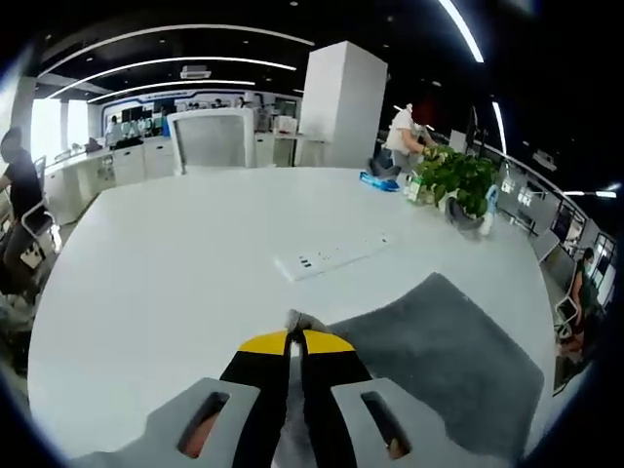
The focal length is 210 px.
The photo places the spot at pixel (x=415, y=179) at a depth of 68.9 centimetres.
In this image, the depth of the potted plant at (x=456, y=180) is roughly 57.7 centimetres.
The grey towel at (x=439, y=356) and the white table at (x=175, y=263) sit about 39.2 centimetres from each other.
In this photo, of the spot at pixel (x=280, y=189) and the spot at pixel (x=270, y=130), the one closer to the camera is the spot at pixel (x=280, y=189).
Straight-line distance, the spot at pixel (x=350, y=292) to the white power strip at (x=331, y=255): 8.8 centimetres.
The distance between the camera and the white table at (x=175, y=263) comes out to 27.4 centimetres.
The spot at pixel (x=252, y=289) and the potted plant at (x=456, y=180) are 75.2 centimetres apart.
